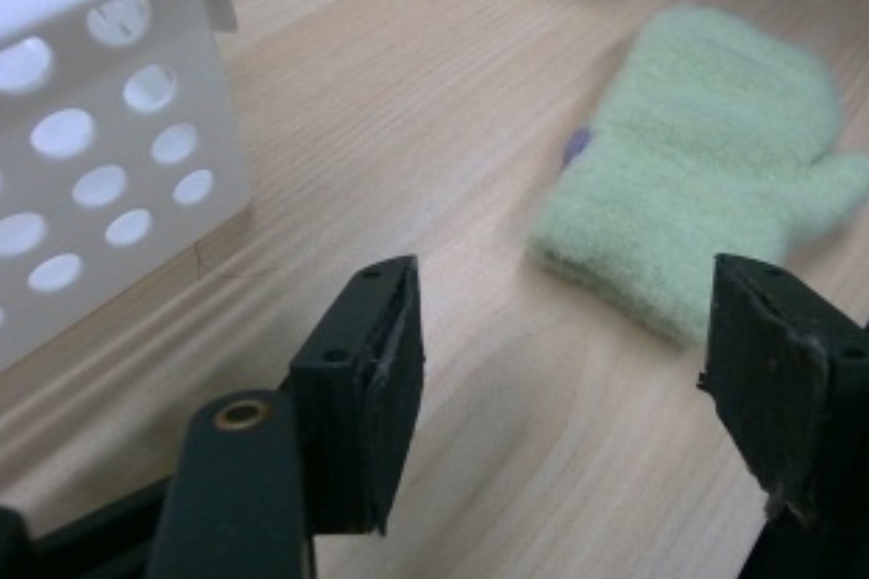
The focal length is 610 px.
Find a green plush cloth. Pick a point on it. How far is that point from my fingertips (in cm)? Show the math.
Where the fingertips would meet: pixel (572, 296), depth ≈ 11.4 cm
Green plush cloth: pixel (706, 176), depth ≈ 17.0 cm
Ahead = object depth - fingertip depth = 17.0 - 11.4 = 5.6 cm
Right of the fingertips ≈ 4.2 cm
Down from the fingertips ≈ -3.0 cm
Total distance = √(ahead² + right² + down²) = √(5.6² + 4.2² + (-3.0)²) = 7.6 cm
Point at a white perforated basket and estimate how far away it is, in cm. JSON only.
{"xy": [87, 162], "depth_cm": 10.3}
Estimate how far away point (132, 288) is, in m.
0.138
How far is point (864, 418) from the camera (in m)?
0.069
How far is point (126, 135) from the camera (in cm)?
10.5
